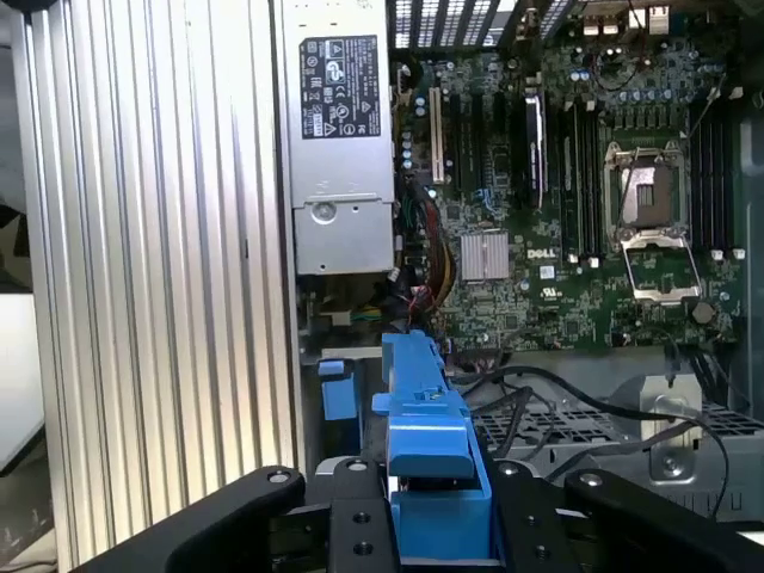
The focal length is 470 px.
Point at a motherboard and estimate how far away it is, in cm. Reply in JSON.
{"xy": [577, 170], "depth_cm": 43.8}
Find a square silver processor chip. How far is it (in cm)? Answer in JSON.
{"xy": [484, 251], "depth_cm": 44.0}
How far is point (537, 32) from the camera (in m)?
0.375
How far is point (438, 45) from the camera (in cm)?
42.8
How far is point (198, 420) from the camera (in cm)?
48.0
